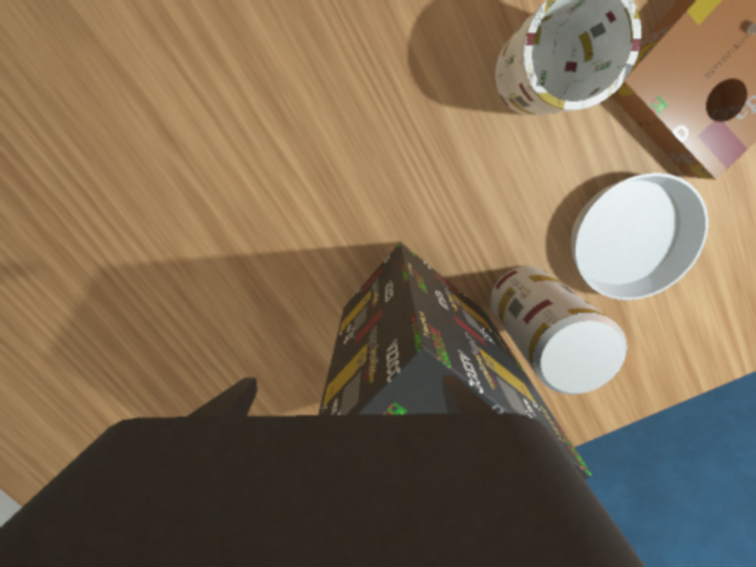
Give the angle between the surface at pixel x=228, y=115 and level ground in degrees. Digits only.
0
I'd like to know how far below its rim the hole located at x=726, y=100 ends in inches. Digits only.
0.9
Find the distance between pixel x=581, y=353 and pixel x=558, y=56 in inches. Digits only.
9.3
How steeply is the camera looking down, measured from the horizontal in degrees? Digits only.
71
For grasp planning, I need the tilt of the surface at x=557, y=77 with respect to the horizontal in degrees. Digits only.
0
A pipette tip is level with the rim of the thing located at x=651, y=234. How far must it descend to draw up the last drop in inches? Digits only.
0.9
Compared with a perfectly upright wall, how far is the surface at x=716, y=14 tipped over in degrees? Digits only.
90
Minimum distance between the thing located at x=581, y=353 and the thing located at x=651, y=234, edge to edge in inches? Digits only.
0.8
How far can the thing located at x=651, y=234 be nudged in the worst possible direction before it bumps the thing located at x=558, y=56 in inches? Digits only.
3.1
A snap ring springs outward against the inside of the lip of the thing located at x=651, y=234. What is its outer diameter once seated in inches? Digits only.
4.4
